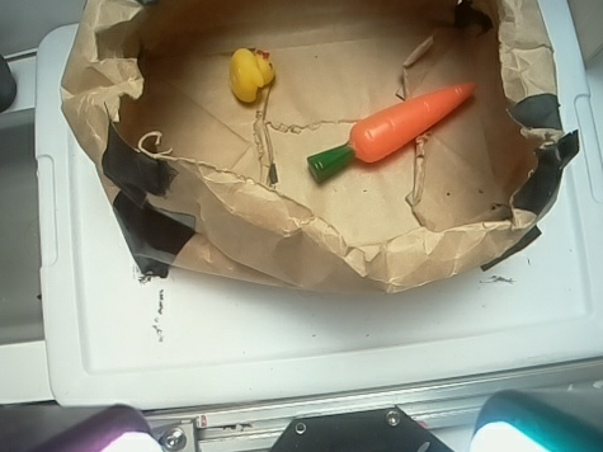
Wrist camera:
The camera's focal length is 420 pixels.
After a quarter turn counterclockwise, is the carrot above or below the yellow duck?
above
The carrot should sit in the middle of the final image. Trimming is not allowed, only adding canvas: which side, left or right?
right
